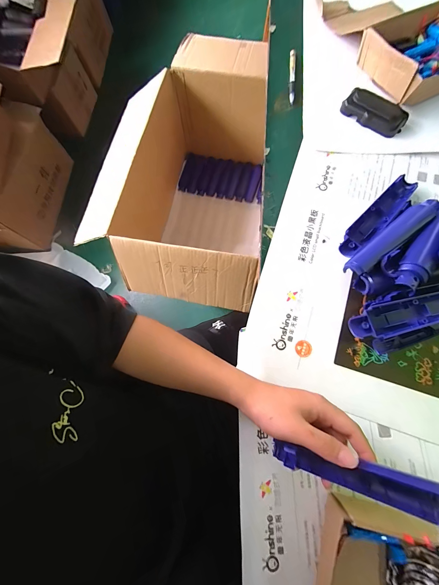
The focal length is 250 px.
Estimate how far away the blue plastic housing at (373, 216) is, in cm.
37.8
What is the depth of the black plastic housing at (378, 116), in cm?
42.7
